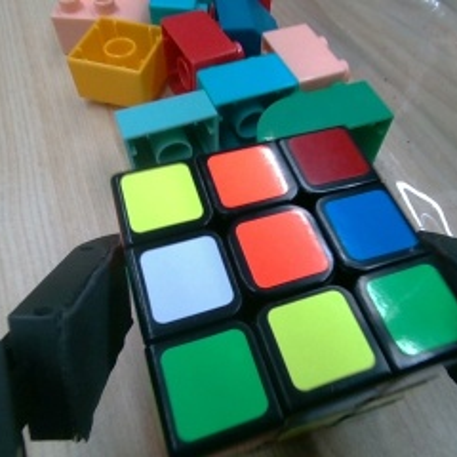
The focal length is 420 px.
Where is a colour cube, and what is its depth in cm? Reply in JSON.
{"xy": [299, 311], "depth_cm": 6.7}
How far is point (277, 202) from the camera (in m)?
0.079
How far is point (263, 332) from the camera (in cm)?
6.5
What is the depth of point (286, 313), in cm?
6.6
